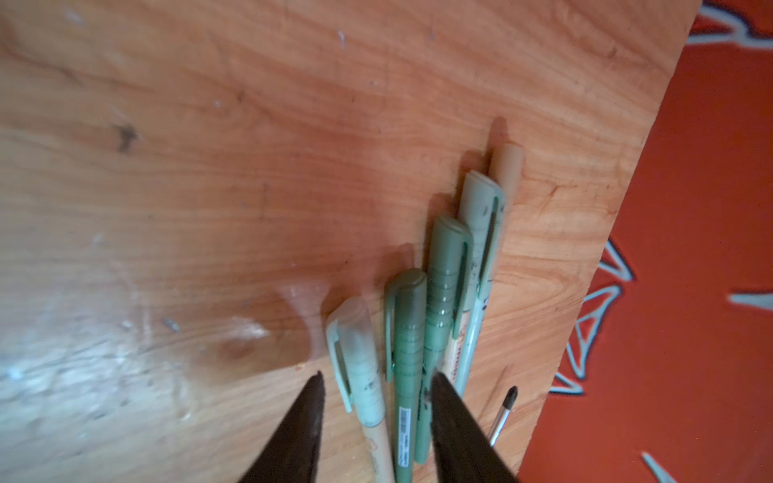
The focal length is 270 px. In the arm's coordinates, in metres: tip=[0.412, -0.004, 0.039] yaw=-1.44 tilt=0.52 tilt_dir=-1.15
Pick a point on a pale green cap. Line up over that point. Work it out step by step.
Pale green cap: at (356, 335)
Where the gripper would land: (362, 368)
Gap right in the image ~ -0.002 m
Gap up in the image ~ 0.014 m
Image right, in the arm's axes = (cos(yaw), sin(yaw)) = (cos(-1.44), sin(-1.44)) = (0.130, -0.991)
Image up, in the arm's axes = (-sin(yaw), cos(yaw)) = (0.991, 0.130)
Move = gap right * image right + gap up * image up = -0.002 * (0.130, -0.991) + 0.014 * (0.991, 0.130) = (0.014, 0.004) m
New position = tip + move = (0.412, -0.004) + (0.014, 0.004) = (0.426, 0.000) m
Length of the move = sqrt(0.014**2 + 0.004**2) = 0.015 m
Lined up already (within 0.02 m)? 0.015 < 0.02, so yes
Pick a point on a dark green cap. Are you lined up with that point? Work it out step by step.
Dark green cap: at (407, 313)
Where the gripper would land: (362, 368)
Gap right in the image ~ 0.021 m
Gap up in the image ~ 0.015 m
Image right, in the arm's axes = (cos(yaw), sin(yaw)) = (cos(-1.44), sin(-1.44)) = (0.130, -0.991)
Image up, in the arm's axes = (-sin(yaw), cos(yaw)) = (0.991, 0.130)
Move = gap right * image right + gap up * image up = 0.021 * (0.130, -0.991) + 0.015 * (0.991, 0.130) = (0.018, -0.019) m
New position = tip + move = (0.412, -0.004) + (0.018, -0.019) = (0.430, -0.023) m
Length of the move = sqrt(0.018**2 + (-0.019)**2) = 0.026 m
Lined up (within 0.02 m)? 0.026 >= 0.02, so no
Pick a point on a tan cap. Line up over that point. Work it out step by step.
Tan cap: at (507, 168)
Where the gripper would land: (362, 368)
Gap right in the image ~ 0.067 m
Gap up in the image ~ 0.067 m
Image right, in the arm's axes = (cos(yaw), sin(yaw)) = (cos(-1.44), sin(-1.44)) = (0.130, -0.991)
Image up, in the arm's axes = (-sin(yaw), cos(yaw)) = (0.991, 0.130)
Move = gap right * image right + gap up * image up = 0.067 * (0.130, -0.991) + 0.067 * (0.991, 0.130) = (0.075, -0.058) m
New position = tip + move = (0.412, -0.004) + (0.075, -0.058) = (0.487, -0.062) m
Length of the move = sqrt(0.075**2 + (-0.058)**2) = 0.095 m
Lined up already (within 0.02 m)? 0.095 >= 0.02, so no
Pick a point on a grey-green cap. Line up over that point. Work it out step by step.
Grey-green cap: at (481, 200)
Where the gripper would land: (362, 368)
Gap right in the image ~ 0.054 m
Gap up in the image ~ 0.055 m
Image right, in the arm's axes = (cos(yaw), sin(yaw)) = (cos(-1.44), sin(-1.44)) = (0.130, -0.991)
Image up, in the arm's axes = (-sin(yaw), cos(yaw)) = (0.991, 0.130)
Move = gap right * image right + gap up * image up = 0.054 * (0.130, -0.991) + 0.055 * (0.991, 0.130) = (0.062, -0.046) m
New position = tip + move = (0.412, -0.004) + (0.062, -0.046) = (0.474, -0.050) m
Length of the move = sqrt(0.062**2 + (-0.046)**2) = 0.077 m
Lined up already (within 0.02 m)? 0.077 >= 0.02, so no
